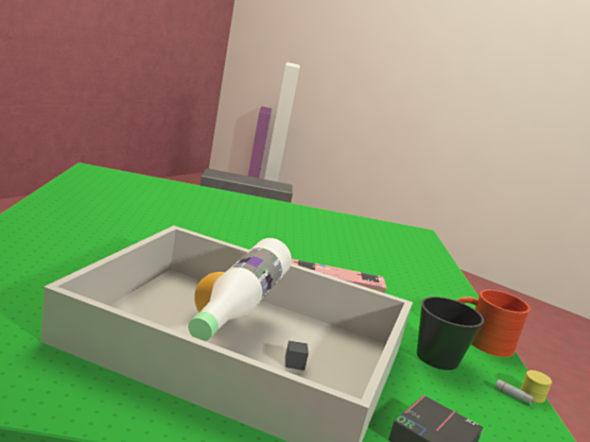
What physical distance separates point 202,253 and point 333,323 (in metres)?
0.236

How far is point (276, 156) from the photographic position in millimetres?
2592

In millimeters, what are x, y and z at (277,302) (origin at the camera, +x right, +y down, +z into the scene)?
(-27, 128, 940)

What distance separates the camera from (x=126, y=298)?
866mm

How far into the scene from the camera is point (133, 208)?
1.243 meters

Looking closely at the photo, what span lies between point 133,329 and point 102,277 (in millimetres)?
153

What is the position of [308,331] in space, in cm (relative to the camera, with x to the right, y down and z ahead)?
(2.0, 16.4, 88.1)

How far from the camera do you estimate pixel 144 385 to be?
68.7cm

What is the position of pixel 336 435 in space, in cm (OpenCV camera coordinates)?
(4.3, 22.5, 62.3)

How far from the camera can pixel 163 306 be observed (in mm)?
867

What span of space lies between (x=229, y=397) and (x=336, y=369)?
19.0cm

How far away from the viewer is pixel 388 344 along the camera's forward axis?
0.740 metres

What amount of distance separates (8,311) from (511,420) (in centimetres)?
66.7

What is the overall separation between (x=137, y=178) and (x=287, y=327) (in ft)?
2.378

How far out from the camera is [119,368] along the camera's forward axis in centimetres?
69.8

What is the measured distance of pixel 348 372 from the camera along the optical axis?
796 mm

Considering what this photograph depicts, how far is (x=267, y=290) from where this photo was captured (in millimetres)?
795

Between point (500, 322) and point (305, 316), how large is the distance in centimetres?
29.8
